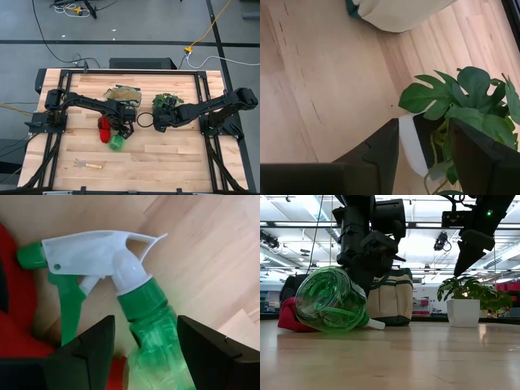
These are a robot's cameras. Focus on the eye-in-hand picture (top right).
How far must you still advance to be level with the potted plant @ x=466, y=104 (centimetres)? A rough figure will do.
3cm.
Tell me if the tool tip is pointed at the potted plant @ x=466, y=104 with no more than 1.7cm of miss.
No.
